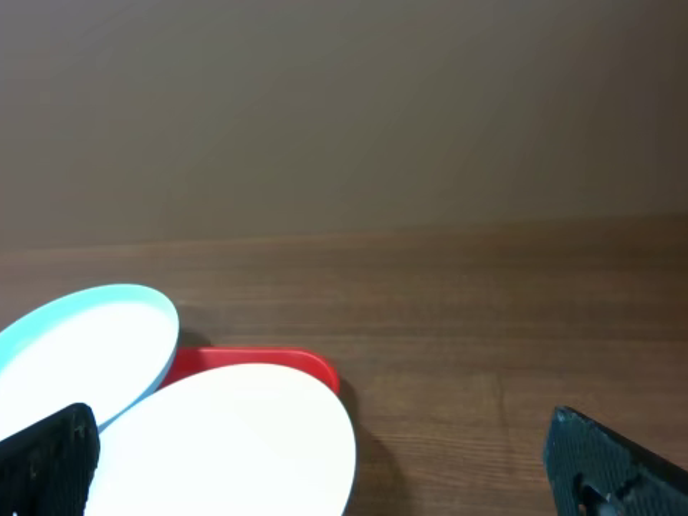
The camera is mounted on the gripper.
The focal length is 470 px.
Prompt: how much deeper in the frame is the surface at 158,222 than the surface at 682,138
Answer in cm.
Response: 12.4

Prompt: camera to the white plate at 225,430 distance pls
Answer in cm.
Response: 31.3

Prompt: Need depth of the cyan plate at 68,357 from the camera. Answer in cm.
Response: 40.5

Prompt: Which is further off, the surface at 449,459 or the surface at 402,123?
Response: surface at 402,123

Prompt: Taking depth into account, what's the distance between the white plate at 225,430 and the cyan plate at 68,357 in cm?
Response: 19.4

